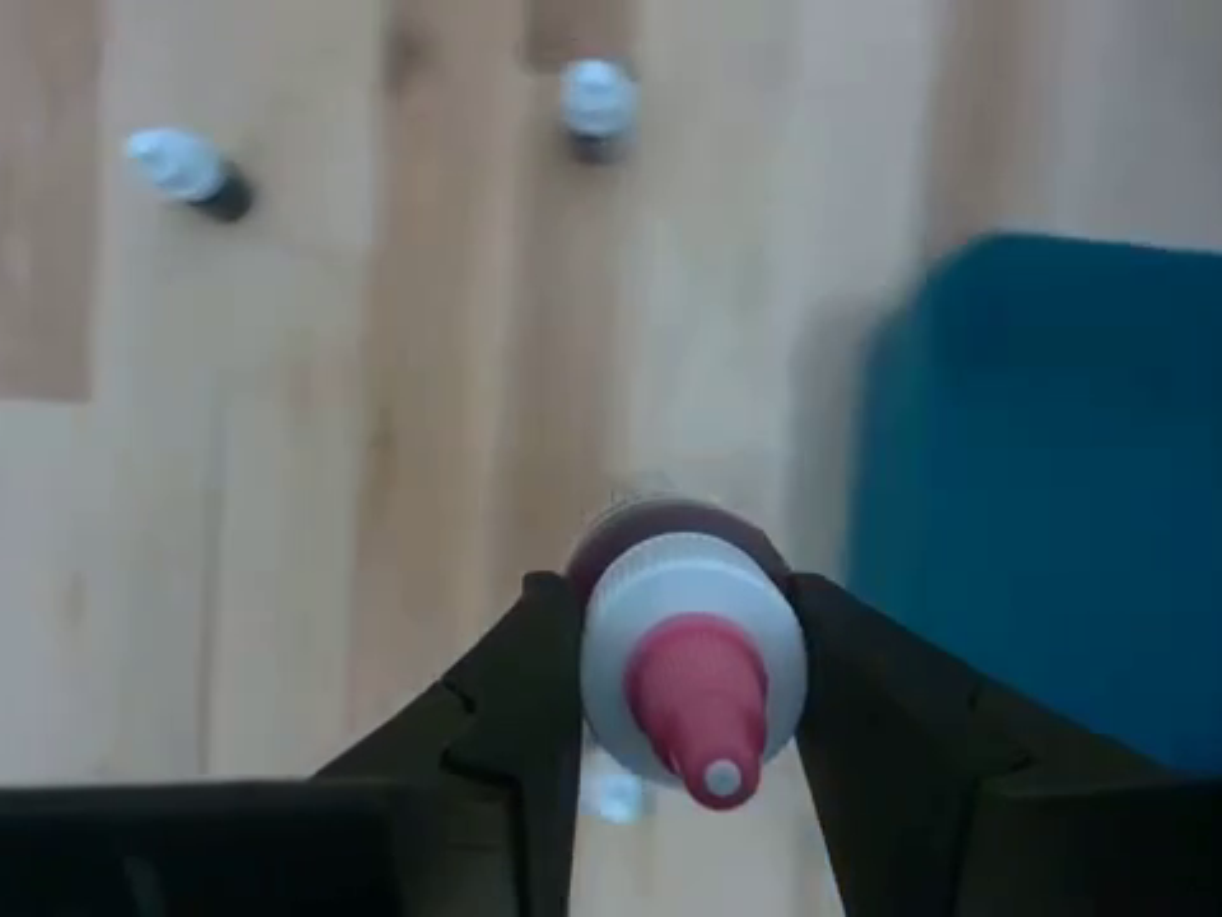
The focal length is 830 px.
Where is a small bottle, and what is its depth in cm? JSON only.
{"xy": [184, 166], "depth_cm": 22.3}
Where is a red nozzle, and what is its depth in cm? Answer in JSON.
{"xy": [693, 683], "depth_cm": 8.1}
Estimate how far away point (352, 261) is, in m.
0.263
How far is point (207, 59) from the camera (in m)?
0.260
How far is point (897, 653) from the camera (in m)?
0.080
